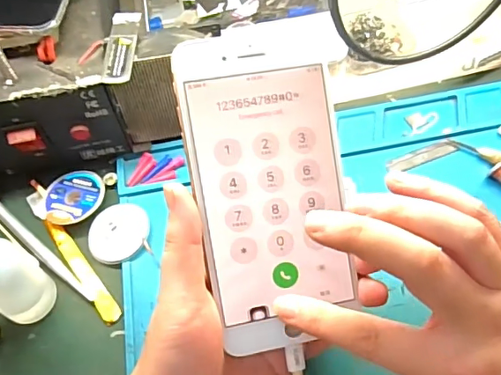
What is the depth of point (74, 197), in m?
0.35
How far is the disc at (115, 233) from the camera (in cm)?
34.3
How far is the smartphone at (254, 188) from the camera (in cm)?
24.7
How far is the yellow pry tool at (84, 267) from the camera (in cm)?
33.5
